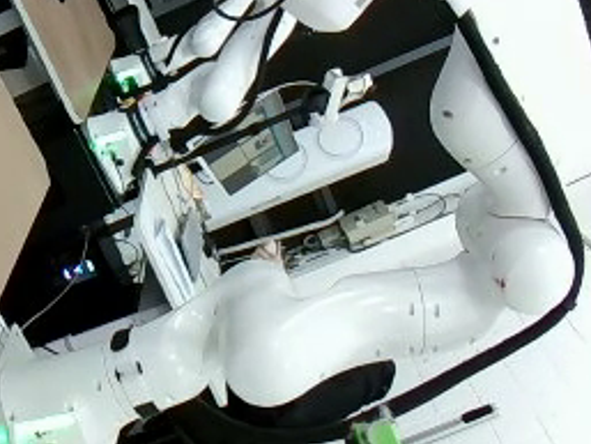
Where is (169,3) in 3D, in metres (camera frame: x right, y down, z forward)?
(-0.705, -1.266, 4.677)

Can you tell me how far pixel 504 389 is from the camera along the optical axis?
379.9 cm

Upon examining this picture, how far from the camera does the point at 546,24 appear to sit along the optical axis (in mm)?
5074

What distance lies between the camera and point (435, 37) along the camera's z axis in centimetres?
514.1

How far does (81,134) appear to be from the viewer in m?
1.989

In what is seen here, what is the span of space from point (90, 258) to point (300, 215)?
2808 mm

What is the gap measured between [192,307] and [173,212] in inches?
62.33

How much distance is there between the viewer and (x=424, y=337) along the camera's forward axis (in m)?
1.023

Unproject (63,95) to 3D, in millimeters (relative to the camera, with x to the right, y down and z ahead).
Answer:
(-555, -308, 1944)

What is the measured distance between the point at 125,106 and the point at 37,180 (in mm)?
1261

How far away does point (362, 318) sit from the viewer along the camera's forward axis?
101.7cm

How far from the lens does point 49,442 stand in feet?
3.232

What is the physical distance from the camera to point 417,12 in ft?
16.594

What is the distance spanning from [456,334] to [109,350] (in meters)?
0.431

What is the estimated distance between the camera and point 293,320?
3.255ft

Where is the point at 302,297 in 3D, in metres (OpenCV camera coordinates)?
(0.010, 0.092, 1.012)

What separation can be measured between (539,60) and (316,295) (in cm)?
454.7
